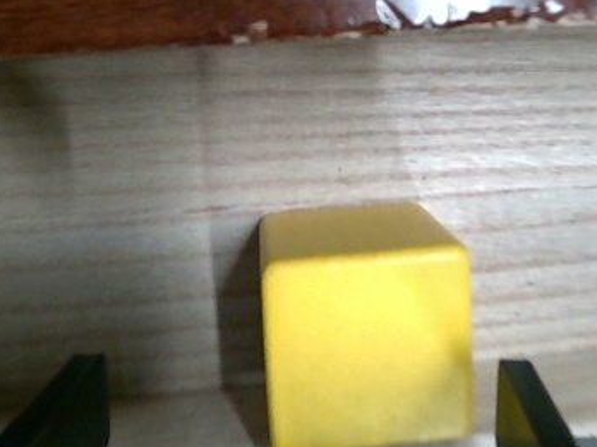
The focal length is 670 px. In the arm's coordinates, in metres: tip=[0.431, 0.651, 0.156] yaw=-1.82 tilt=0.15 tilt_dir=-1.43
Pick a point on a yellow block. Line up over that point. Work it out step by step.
Yellow block: at (364, 324)
Going straight down, the gripper lands at: (308, 375)
Gap right in the picture ≈ 0.013 m
Gap up in the picture ≈ 0.015 m
Picture right, in the arm's axes = (cos(yaw), sin(yaw)) = (cos(-1.82), sin(-1.82)) = (-0.247, -0.969)
Picture up, in the arm's axes = (-sin(yaw), cos(yaw)) = (0.969, -0.247)
Move = gap right × picture right + gap up × picture up = 0.013 × (-0.247, -0.969) + 0.015 × (0.969, -0.247) = (0.011, -0.016) m
New position = tip + move = (0.431, 0.651) + (0.011, -0.016) = (0.442, 0.635) m
Distance to move = √(0.011² + (-0.016)²) = 0.019 m
Lined up before the move (within 0.02 m)? 0.019 < 0.02, so yes
